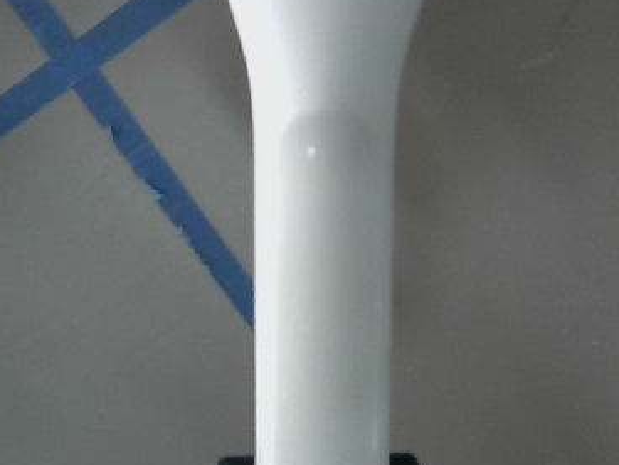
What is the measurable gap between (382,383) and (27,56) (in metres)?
0.141

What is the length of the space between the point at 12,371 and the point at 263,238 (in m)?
0.153

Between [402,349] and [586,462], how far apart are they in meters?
0.074

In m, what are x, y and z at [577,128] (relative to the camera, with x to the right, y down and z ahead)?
(0.075, -0.029, 0.222)

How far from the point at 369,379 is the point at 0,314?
0.153m

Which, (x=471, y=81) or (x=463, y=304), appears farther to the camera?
(x=463, y=304)

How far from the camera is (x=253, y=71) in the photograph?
0.135 metres

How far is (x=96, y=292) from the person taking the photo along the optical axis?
0.789 feet

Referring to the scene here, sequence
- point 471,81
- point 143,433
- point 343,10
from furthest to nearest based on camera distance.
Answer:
point 143,433
point 471,81
point 343,10

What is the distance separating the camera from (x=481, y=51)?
0.702 ft

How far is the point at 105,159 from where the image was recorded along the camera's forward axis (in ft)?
0.736

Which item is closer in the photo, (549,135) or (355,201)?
(355,201)

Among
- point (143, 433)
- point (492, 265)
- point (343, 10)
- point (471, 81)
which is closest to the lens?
point (343, 10)

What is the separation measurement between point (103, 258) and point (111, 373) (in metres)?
0.041

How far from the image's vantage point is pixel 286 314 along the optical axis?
132 mm

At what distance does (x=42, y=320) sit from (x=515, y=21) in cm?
16.7

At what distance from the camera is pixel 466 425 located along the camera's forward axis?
0.257 meters

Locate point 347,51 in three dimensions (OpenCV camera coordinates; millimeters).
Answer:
(6, -30, 128)

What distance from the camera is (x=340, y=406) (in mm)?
132

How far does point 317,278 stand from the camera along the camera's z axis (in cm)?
13.0

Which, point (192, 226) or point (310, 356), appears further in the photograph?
point (192, 226)

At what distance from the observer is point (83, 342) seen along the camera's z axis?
247mm

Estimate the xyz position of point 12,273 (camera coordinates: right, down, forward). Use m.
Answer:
(-0.092, 0.013, 0.237)
